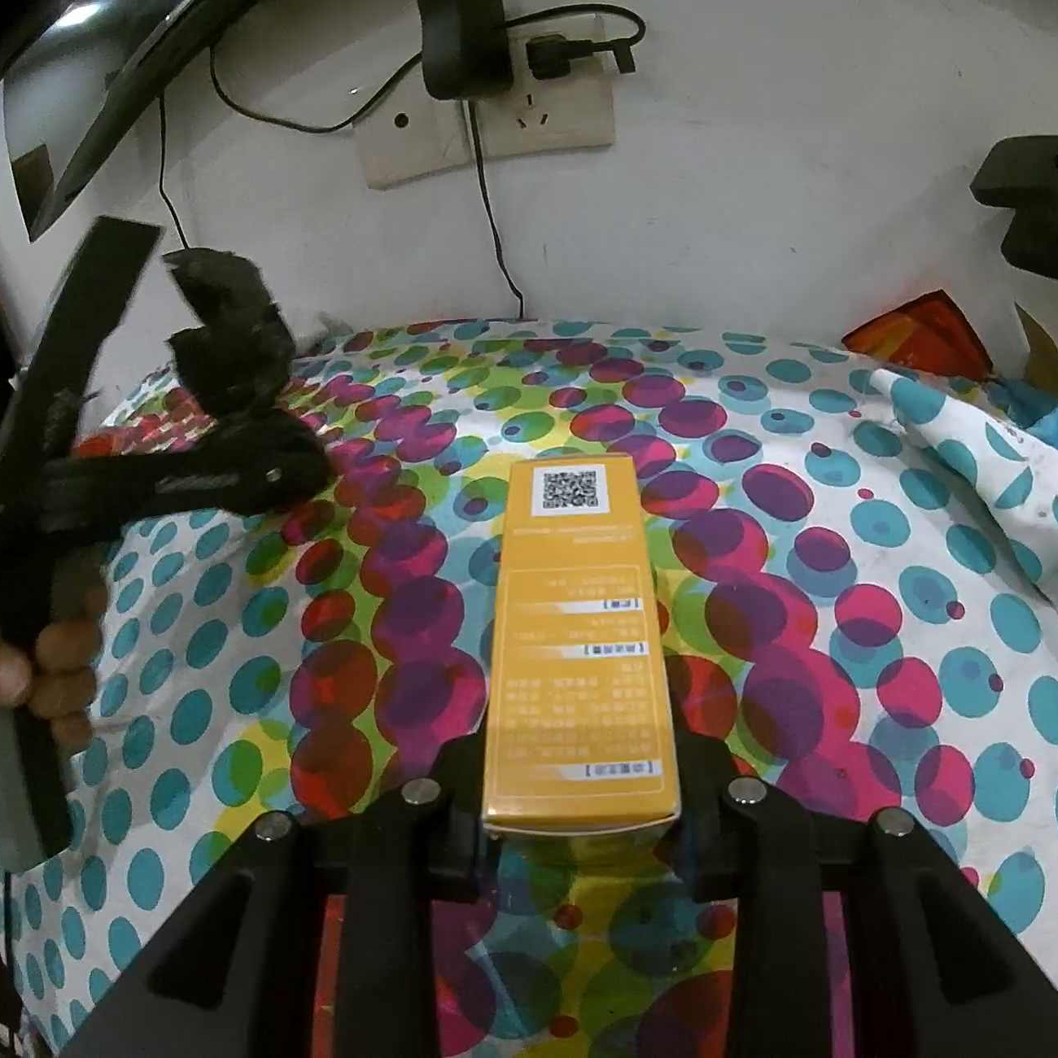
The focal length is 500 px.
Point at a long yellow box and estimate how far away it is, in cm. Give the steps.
Location: (579, 642)
Edges: (492, 648), (661, 641)
Apparent span = √((661 − 492)² + (648 − 641)²) = 169 px
Real span ≈ 2.9 cm
Depth = focal length × real span ÷ apparent span = 500 × 2.9 ÷ 169 = 8.6 cm
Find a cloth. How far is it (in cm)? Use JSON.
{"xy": [994, 651], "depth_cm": 11.8}
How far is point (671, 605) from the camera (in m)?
0.150
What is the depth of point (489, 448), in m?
0.215
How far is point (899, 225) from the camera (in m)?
0.178
